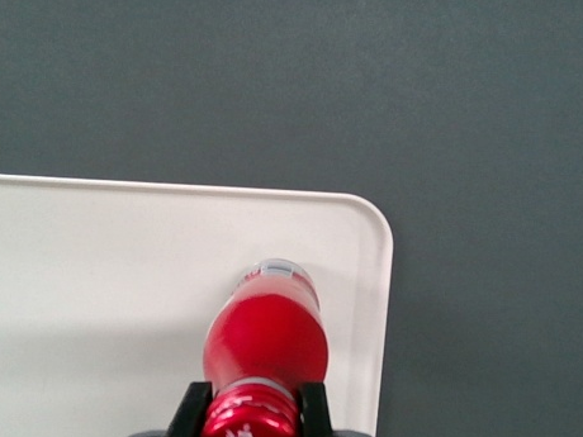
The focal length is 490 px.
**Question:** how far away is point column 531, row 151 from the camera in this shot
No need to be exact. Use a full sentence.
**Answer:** Seen from the camera, point column 531, row 151 lies at a depth of 0.33 m.

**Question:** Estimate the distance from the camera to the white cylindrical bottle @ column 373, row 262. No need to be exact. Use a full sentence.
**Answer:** I'd need a view that shows the white cylindrical bottle, and this one doesn't.

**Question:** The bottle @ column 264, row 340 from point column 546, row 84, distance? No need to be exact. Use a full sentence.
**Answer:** The Euclidean distance from the bottle @ column 264, row 340 to point column 546, row 84 measures 0.27 m.

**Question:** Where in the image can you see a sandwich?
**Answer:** I can't spot any sandwich.

